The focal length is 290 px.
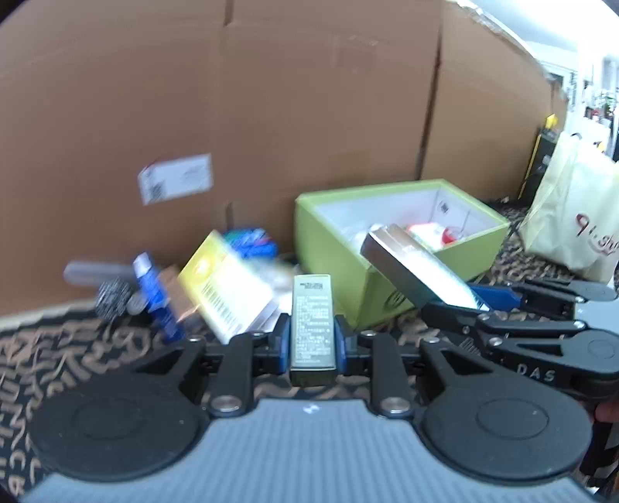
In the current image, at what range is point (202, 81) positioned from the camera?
0.808 ft

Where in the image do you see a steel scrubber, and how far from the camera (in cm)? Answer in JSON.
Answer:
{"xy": [114, 296], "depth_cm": 27.8}

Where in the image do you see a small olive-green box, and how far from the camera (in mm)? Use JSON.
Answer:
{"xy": [312, 321], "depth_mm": 128}

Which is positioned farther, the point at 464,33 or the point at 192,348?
the point at 464,33

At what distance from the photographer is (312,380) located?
112 millimetres

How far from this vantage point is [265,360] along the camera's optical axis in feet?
0.329

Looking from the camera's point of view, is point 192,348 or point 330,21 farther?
point 330,21

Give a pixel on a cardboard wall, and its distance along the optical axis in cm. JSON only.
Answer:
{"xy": [271, 97], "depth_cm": 29.3}

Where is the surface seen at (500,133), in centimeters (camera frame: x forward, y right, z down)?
(53.6, 45.9, -29.0)

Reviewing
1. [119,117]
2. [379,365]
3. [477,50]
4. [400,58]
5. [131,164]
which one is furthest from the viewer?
[477,50]

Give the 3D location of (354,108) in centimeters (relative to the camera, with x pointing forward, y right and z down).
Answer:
(34.9, 6.0, -19.6)

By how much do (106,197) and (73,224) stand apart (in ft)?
0.184

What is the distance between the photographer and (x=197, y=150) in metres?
0.287

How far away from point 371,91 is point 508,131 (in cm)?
47.6

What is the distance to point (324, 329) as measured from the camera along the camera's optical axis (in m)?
0.125

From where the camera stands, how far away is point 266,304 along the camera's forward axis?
0.268 metres

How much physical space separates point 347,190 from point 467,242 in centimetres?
18.5

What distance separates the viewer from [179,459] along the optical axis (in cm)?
4.2

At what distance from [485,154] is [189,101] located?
61.2 centimetres

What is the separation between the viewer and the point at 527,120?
57.4 centimetres

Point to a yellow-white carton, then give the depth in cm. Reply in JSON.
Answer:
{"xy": [228, 286], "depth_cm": 29.1}

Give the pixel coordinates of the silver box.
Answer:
[418,267]

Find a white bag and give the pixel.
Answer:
(577, 221)
